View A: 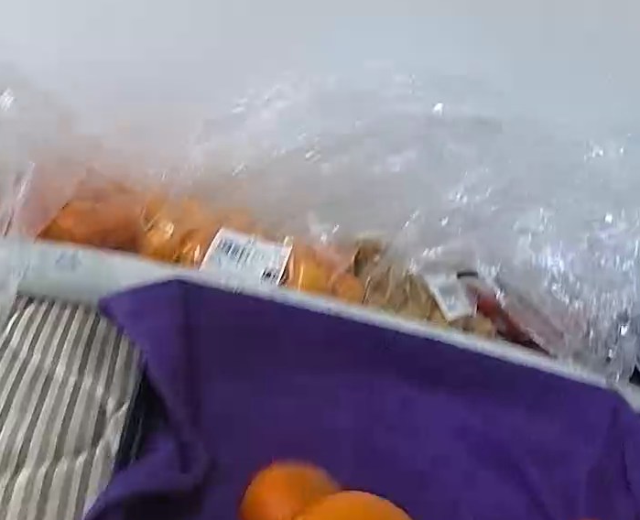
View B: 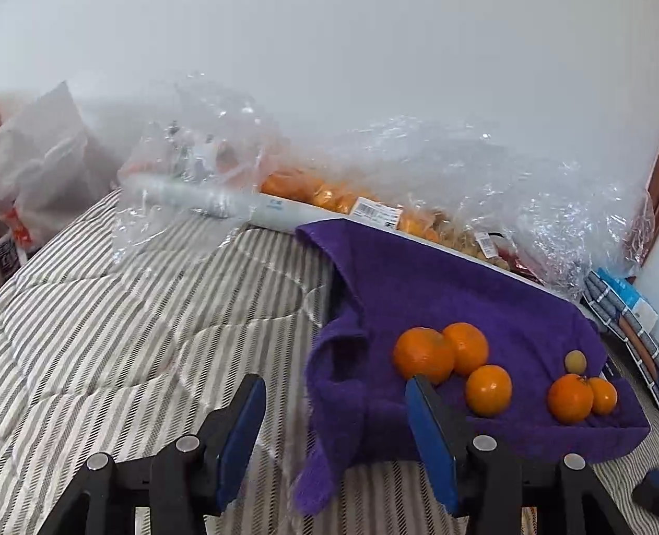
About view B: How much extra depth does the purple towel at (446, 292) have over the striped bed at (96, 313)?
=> 131 mm
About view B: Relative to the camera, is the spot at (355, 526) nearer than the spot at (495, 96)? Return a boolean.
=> True
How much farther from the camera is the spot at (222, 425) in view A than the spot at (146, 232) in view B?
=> 48 mm
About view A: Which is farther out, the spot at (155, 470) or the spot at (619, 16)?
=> The spot at (619, 16)
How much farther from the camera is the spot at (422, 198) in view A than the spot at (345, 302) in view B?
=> 240 mm
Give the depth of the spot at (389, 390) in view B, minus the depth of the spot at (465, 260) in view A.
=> -241 mm
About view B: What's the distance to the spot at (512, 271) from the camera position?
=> 383 mm
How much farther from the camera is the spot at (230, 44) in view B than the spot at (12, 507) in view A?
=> 171 mm
